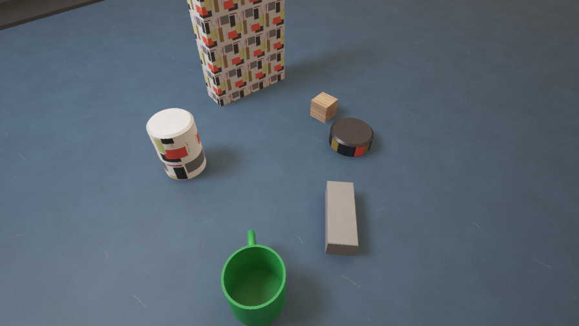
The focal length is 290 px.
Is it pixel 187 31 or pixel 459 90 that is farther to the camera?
pixel 187 31

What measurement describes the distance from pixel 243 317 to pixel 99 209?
0.313 metres

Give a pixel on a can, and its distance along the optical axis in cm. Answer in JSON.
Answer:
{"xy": [177, 143], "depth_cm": 45.9}

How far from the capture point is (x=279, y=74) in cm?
73.3

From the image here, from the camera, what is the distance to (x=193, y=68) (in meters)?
0.783

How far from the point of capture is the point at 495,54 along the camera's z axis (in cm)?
85.4

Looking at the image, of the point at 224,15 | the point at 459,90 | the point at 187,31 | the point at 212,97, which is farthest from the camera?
the point at 187,31

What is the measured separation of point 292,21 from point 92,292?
92.7cm

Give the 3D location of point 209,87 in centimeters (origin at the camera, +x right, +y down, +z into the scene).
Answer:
(-18.6, -17.4, 67.3)

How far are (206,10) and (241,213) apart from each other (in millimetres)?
365

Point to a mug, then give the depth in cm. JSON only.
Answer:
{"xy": [254, 283], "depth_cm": 40.3}

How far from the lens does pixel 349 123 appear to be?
58.6 cm

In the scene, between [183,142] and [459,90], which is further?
[459,90]

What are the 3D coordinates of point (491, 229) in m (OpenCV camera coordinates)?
(0.325, 0.107, 0.469)

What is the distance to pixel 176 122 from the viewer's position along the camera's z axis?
0.466m

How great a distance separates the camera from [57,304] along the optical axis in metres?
0.386

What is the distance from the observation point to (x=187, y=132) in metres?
0.461

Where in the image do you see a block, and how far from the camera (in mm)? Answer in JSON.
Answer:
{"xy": [324, 107], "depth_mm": 612}

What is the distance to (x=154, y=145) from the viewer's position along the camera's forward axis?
1.541 feet

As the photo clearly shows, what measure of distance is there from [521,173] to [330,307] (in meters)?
0.451
